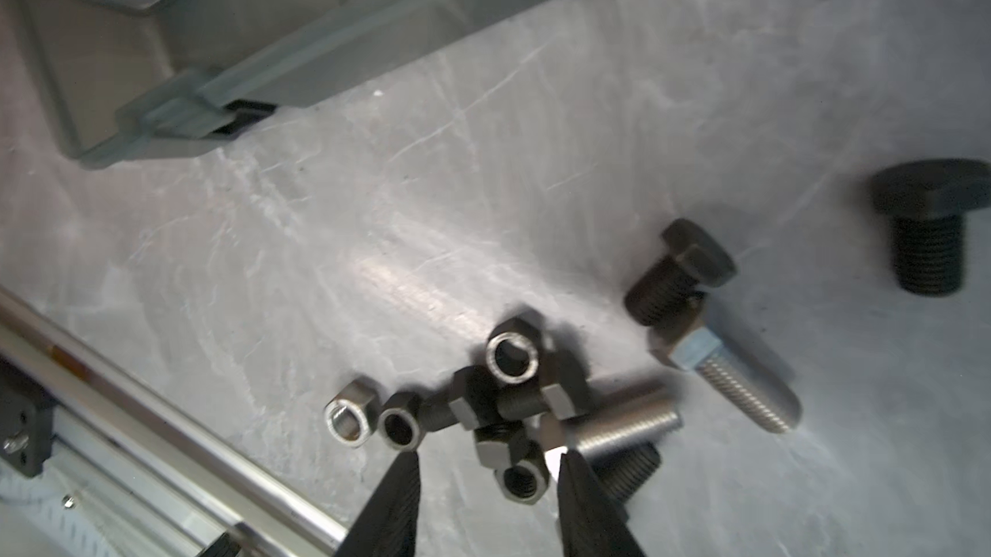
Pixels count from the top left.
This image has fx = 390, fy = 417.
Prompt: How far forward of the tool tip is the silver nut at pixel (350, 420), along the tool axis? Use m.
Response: 0.067 m

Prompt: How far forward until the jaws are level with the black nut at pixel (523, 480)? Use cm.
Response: 4.3 cm

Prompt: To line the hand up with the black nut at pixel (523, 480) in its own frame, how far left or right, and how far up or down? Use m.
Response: right 0.016 m and down 0.066 m

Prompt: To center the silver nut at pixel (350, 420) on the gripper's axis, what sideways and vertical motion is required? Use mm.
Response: left 63 mm and down 61 mm

